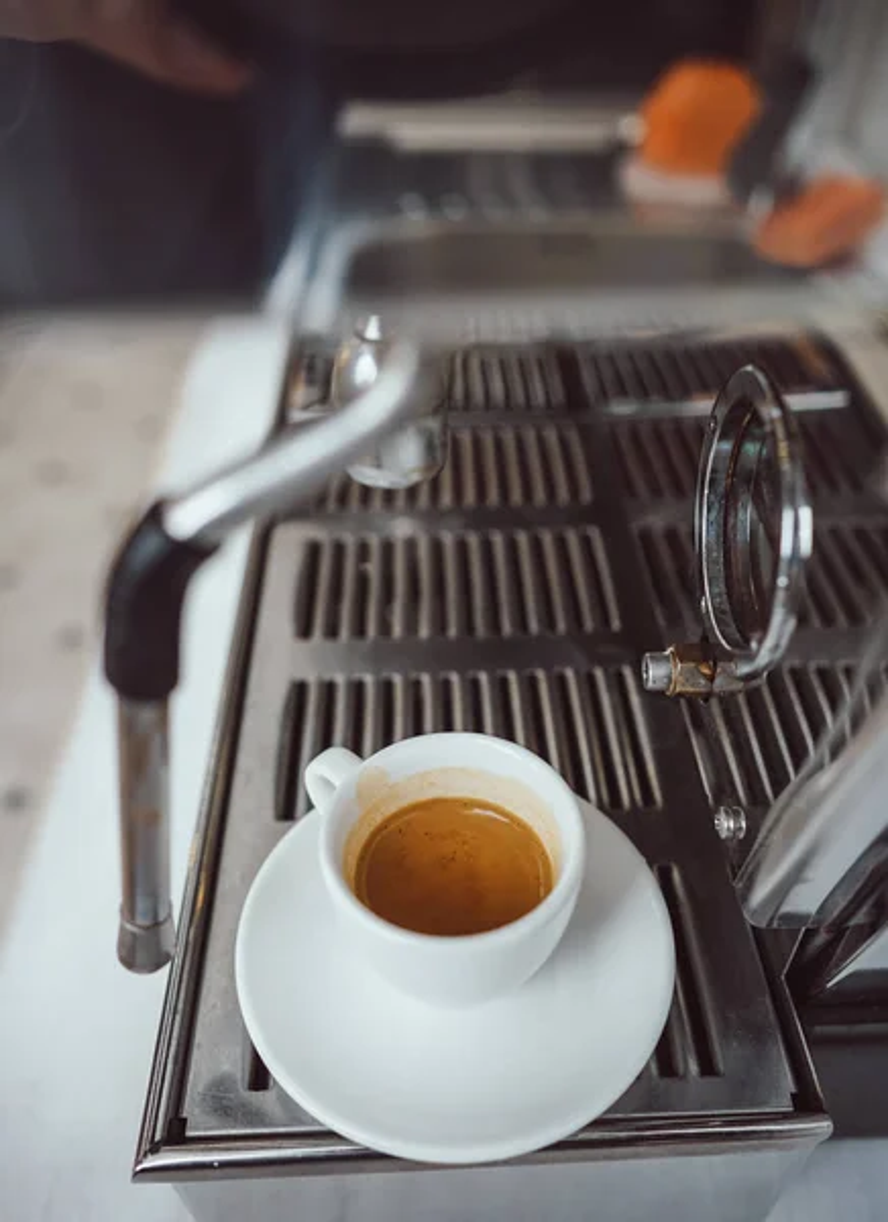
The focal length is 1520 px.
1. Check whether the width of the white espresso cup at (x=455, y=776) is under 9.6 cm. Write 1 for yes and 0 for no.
1
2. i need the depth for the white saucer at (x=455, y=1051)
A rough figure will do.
The camera is 40 cm from the white saucer at (x=455, y=1051).
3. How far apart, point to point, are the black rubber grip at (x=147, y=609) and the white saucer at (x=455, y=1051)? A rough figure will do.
Somewhere around 14 cm.
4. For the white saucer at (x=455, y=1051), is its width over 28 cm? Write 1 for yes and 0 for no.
0
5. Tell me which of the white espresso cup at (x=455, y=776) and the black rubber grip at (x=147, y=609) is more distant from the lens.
The white espresso cup.
